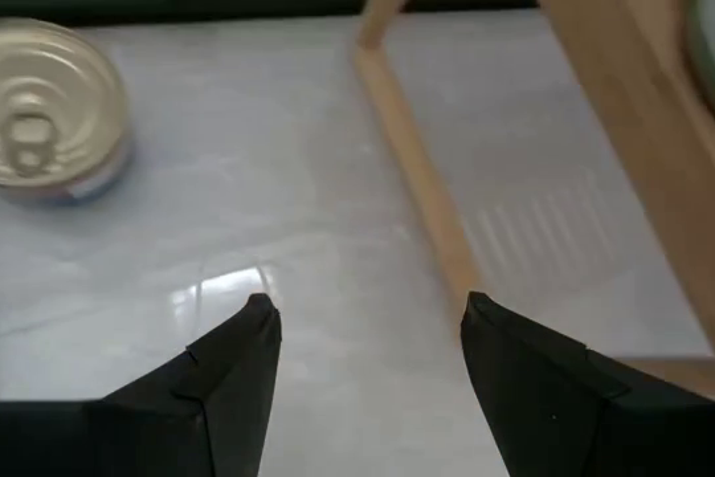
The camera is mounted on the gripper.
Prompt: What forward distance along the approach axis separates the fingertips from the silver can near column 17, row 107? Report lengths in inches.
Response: 4.6

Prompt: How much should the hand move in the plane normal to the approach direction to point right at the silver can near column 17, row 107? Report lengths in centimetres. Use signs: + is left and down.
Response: 16.1, -4.7

